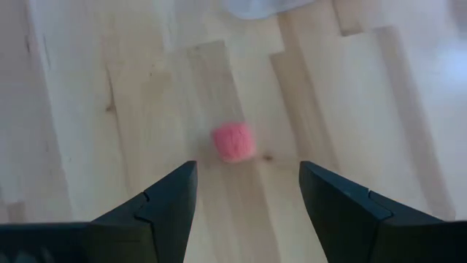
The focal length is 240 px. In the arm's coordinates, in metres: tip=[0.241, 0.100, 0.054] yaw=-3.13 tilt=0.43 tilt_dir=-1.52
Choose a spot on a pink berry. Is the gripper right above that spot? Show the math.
Pink berry: at (233, 141)
Spot straight below the gripper: (249, 163)
Error right in the image ~ -0.011 m
Error up in the image ~ 0.015 m
Image right, in the arm's axes = (cos(yaw), sin(yaw)) = (cos(-3.13), sin(-3.13)) = (-1.000, -0.012)
Image up, in the arm's axes = (-sin(yaw), cos(yaw)) = (0.012, -1.000)
Move = error right * image right + error up * image up = -0.011 * (-1.000, -0.012) + 0.015 * (0.012, -1.000) = (0.011, -0.015) m
Target = tip + move = (0.241, 0.100) + (0.011, -0.015) = (0.252, 0.085) m
Length of the move = sqrt(0.011**2 + (-0.015)**2) = 0.019 m
Lined up (within 0.02 m)? 0.019 < 0.02, so yes
